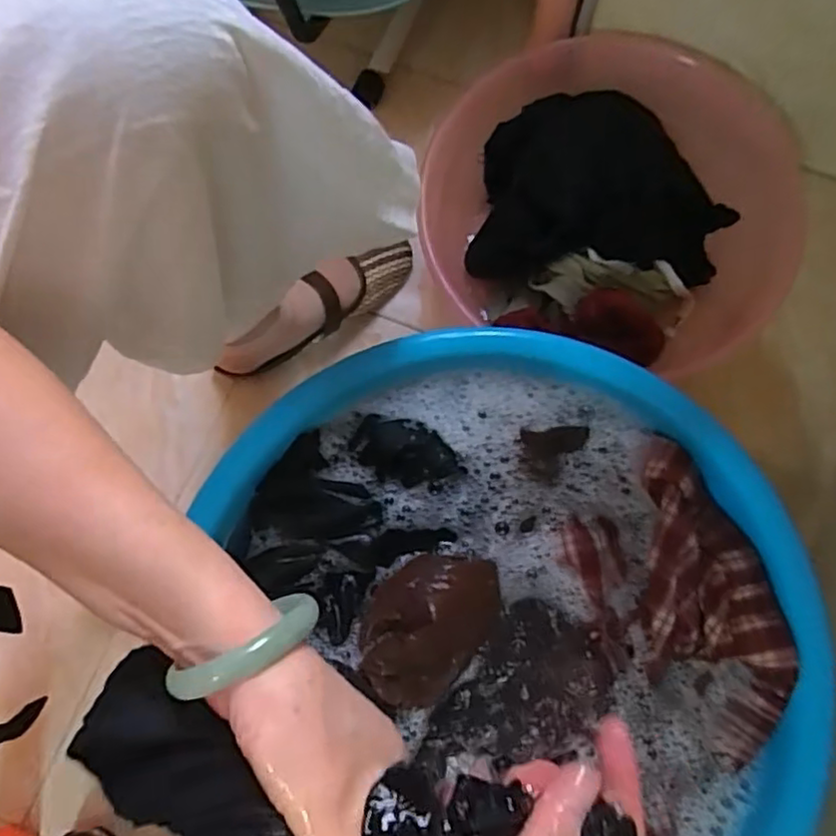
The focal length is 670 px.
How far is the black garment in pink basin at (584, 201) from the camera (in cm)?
70.2
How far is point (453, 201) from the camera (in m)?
0.63
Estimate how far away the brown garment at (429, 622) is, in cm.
51.1
